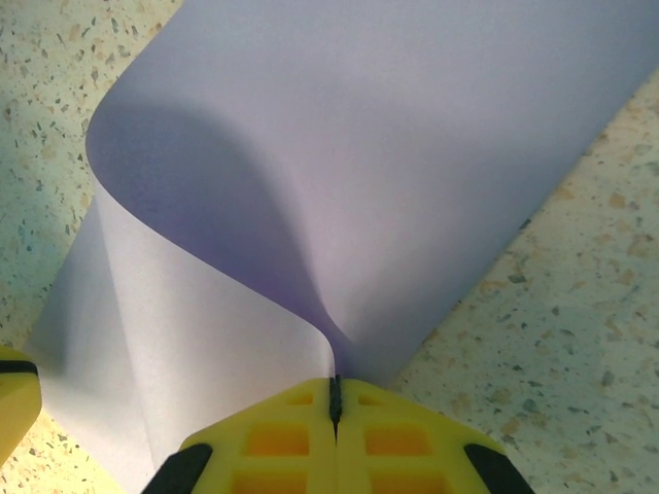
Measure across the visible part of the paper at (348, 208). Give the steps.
Actual span: about 10.1 cm
Edge pixels: (154, 39), (455, 301)
Span in the image = sqrt((455 - 154)^2 + (301 - 39)^2) = 399 px
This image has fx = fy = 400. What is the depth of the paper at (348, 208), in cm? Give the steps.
Depth = focal length * actual span / span in the image = 400 * 10.1 / 399 = 10.1 cm
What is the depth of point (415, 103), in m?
0.085
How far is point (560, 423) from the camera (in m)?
0.084
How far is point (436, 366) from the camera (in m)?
0.092
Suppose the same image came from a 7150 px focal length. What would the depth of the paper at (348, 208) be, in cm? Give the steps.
Depth = focal length * actual span / span in the image = 7150 * 10.1 / 399 = 181.0 cm
